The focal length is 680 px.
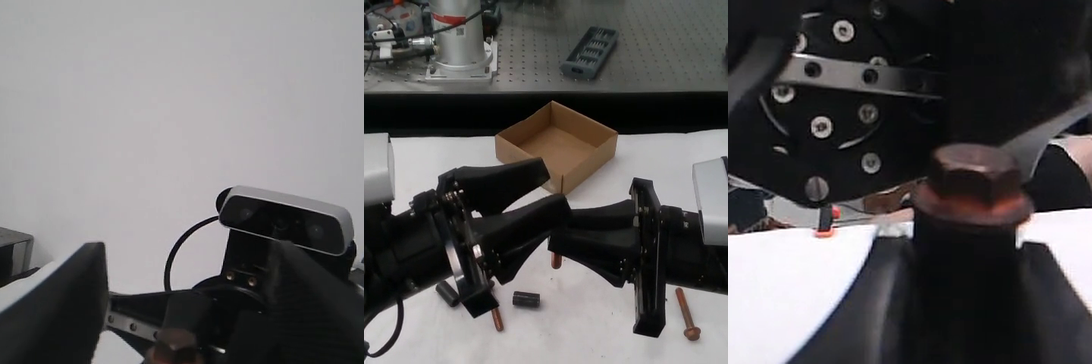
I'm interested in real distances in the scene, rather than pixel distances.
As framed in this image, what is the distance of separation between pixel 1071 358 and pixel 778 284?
52.2cm

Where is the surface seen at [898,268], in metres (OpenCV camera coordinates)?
(-0.002, 0.013, 0.104)

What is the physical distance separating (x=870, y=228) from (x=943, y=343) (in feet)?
1.90

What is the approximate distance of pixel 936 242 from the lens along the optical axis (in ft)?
0.34

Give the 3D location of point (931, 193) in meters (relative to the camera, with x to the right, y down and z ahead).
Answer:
(0.003, 0.002, 0.108)

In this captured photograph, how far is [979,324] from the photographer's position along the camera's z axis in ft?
0.35

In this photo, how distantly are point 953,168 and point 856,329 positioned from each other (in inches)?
1.12

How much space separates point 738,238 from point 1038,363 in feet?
2.03

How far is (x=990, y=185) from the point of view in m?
0.10

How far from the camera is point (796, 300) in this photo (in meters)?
0.56

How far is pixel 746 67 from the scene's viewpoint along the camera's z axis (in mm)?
127

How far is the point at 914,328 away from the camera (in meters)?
0.09

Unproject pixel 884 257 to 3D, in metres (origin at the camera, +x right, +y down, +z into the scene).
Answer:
(-0.004, 0.012, 0.110)

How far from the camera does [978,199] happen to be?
103 mm

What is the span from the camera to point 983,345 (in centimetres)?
10.7

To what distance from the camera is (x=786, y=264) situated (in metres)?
0.62
